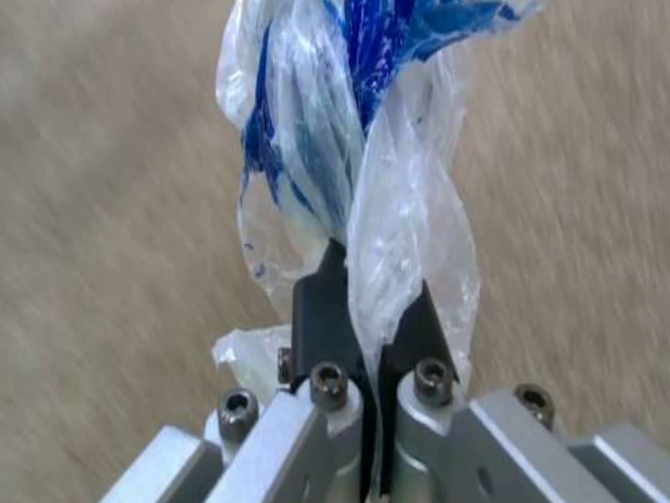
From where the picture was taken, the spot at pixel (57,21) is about 0.333 m away.
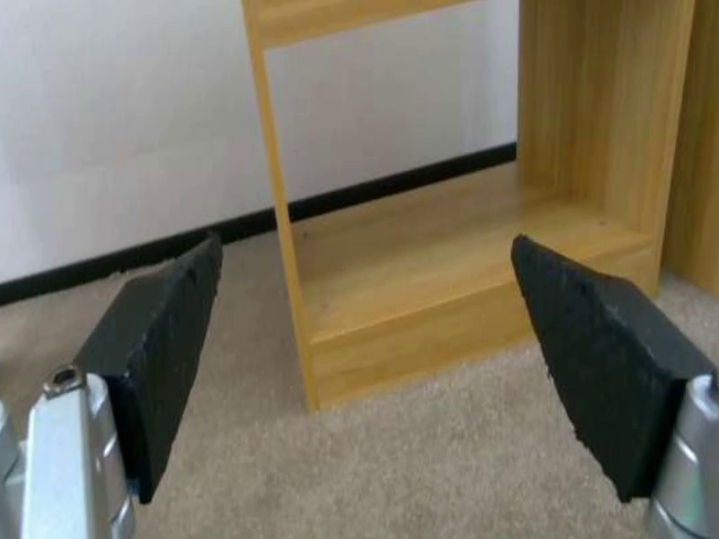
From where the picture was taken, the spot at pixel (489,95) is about 1.188 m away.
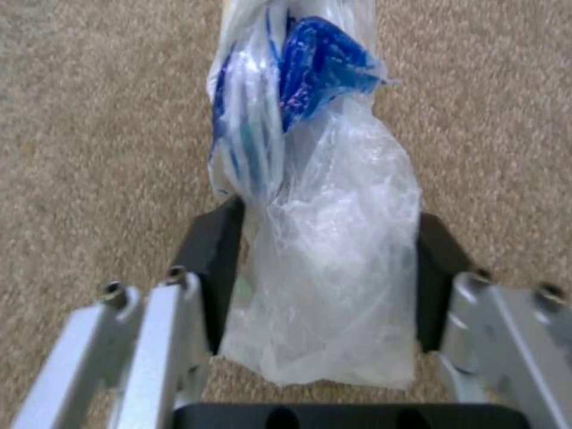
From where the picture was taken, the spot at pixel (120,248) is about 0.131 m away.
